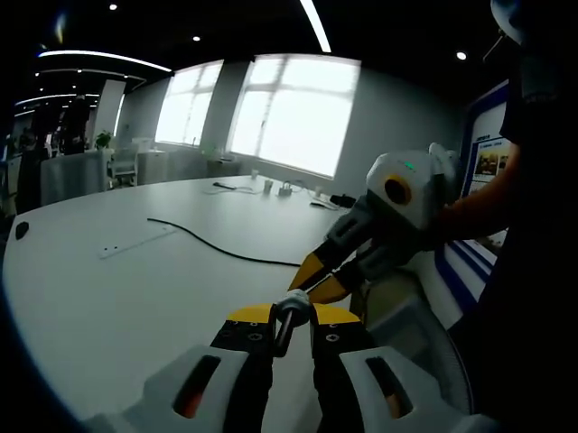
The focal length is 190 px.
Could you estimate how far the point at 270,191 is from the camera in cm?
148.9

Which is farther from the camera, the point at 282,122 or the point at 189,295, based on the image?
the point at 282,122

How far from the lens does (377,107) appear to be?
194.7 centimetres

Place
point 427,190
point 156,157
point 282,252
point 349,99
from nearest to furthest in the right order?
point 427,190, point 282,252, point 349,99, point 156,157

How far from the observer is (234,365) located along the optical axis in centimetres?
4.8

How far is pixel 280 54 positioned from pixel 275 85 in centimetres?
63.7

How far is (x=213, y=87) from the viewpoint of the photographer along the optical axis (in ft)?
9.265

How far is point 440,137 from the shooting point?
1.697 m

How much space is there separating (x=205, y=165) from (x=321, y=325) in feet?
7.308

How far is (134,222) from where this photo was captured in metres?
0.508

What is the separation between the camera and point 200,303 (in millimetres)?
327

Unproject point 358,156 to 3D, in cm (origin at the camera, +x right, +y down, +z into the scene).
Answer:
(82.6, -76.4, 218.9)

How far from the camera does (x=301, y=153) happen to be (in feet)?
8.284

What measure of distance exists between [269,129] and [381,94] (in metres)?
1.678

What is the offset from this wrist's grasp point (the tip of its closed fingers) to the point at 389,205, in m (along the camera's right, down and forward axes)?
(0.087, -0.070, 0.046)

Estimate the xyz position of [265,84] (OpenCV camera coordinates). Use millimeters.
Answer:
(-421, -2131, 2488)

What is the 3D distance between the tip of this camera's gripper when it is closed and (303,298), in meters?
0.009

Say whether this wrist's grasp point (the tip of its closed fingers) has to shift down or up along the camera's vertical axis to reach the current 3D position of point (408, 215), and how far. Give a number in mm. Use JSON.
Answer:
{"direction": "up", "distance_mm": 61}

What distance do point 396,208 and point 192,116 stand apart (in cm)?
416.1

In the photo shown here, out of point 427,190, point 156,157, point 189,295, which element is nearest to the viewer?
point 427,190

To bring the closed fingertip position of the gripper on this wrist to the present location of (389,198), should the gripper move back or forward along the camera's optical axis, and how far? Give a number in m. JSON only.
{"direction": "forward", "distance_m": 0.041}

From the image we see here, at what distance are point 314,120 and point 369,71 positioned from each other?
109.4cm

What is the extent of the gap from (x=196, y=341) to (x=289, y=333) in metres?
0.261

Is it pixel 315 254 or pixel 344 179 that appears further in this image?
pixel 344 179

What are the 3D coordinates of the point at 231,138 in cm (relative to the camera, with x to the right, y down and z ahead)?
(-101.2, -132.6, 288.1)

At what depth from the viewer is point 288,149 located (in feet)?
8.457
